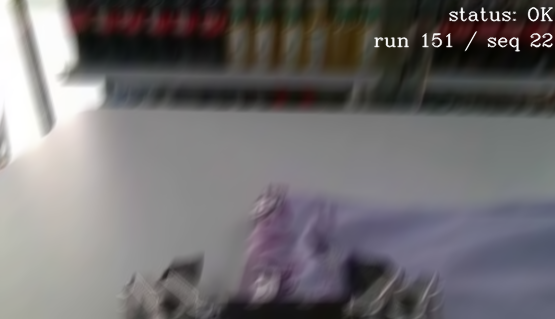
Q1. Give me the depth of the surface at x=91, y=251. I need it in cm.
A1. ~24.5 cm

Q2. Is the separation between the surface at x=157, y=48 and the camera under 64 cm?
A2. no

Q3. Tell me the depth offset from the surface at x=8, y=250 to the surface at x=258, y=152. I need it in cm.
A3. ~16.1 cm

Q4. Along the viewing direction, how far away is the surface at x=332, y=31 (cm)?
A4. ~101.9 cm

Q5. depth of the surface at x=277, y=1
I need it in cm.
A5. ~101.7 cm

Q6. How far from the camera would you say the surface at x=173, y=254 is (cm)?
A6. ~24.9 cm

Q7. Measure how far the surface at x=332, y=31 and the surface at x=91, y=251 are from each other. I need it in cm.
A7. ~92.4 cm

